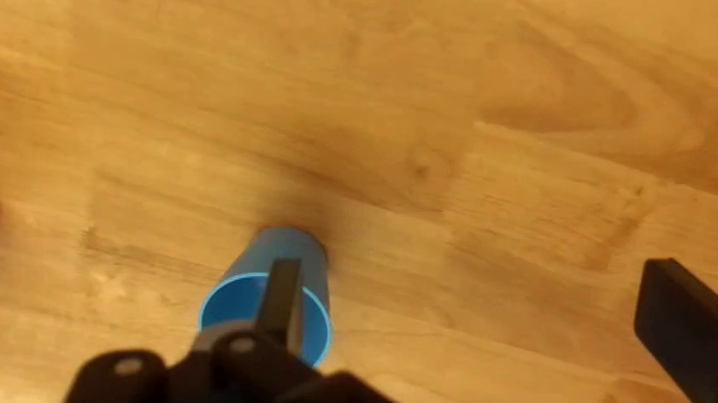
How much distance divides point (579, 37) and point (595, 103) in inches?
1.69

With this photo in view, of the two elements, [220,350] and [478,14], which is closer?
[220,350]

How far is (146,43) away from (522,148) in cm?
24.3

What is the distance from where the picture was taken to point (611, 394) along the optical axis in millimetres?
477

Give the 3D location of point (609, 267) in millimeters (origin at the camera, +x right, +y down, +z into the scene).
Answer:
(173, 46, 433)

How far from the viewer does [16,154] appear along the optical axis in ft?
1.381

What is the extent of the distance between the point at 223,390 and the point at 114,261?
1.233 feet

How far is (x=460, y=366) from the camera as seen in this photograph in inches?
18.66

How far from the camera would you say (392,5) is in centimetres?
37.0

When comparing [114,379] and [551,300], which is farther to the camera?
[551,300]

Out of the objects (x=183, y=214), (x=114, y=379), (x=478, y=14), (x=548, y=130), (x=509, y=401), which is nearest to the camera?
(x=114, y=379)

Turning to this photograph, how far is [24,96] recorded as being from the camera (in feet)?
1.327

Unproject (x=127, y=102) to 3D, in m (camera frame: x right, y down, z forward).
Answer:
(-0.147, -0.063, 0.402)

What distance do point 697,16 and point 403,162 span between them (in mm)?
191

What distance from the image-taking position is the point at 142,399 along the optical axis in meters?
0.097

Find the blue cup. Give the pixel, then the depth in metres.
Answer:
(280, 246), 0.396 metres

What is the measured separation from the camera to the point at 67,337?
48.2 cm

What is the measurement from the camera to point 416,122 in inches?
15.66
